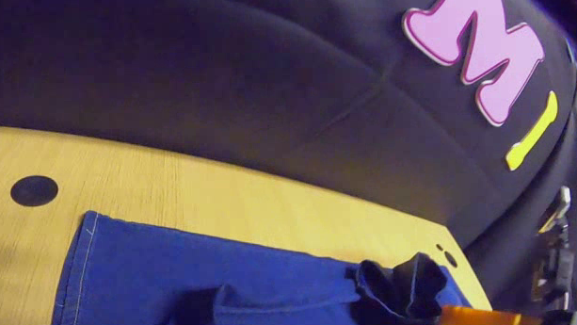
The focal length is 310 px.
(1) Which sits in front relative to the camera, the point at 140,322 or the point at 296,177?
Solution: the point at 140,322
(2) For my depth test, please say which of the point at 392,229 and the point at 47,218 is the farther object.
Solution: the point at 392,229
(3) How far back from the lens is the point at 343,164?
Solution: 47.0 centimeters
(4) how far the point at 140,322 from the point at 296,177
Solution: 34.9 centimeters
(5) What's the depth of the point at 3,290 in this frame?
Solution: 13.0 centimeters
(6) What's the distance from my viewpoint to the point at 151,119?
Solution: 33.6 centimeters
